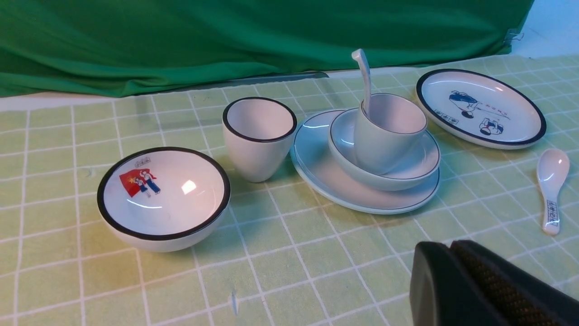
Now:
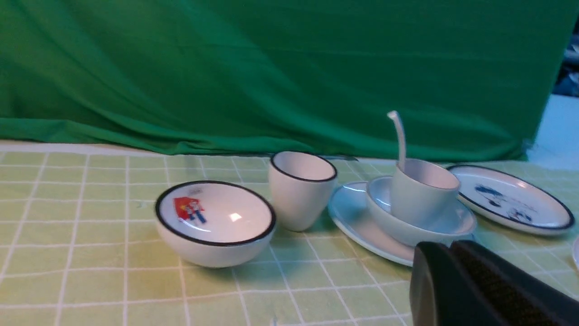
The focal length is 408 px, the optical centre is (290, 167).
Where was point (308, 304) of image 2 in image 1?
[268, 271]
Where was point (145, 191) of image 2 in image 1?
[94, 152]
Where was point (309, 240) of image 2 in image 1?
[270, 191]
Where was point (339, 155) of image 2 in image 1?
[307, 72]
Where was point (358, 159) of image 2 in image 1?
[328, 74]
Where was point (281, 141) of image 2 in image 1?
[242, 65]
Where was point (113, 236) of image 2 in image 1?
[64, 217]
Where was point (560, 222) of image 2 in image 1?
[531, 134]
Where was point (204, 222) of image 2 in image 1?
[157, 191]
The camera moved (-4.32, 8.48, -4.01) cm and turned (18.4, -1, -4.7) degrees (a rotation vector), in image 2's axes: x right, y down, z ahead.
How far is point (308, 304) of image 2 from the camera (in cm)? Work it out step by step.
Same point in image 1: (268, 271)
Lens distortion: small
Corrected for the turn = (268, 271) rotated by (-18.4, 1, 4.7) degrees = (257, 426)
Parallax in y = 426 - 304 = 122 px
Pixels from centre = 426 - 167 = 259 px
Depth = (focal length * move down - pixels from centre * move ahead) / parallax = (408 * 8.48 - 259 * (-4.01)) / 122 = (3459.84 - (-1038.59)) / 122 = 4498.43 / 122 = 36.9 cm
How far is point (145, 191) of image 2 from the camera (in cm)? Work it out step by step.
Same point in image 1: (94, 152)
Lens distortion: small
Corrected for the turn = (94, 152) rotated by (-18.4, 1, 4.7) degrees = (93, 269)
Parallax in y = 269 - 191 = 78 px
Pixels from centre = 269 - 167 = 102 px
Depth = (focal length * move down - pixels from centre * move ahead) / parallax = (408 * 8.48 - 102 * (-4.01)) / 78 = (3459.84 - (-409.02)) / 78 = 3868.86 / 78 = 49.6 cm
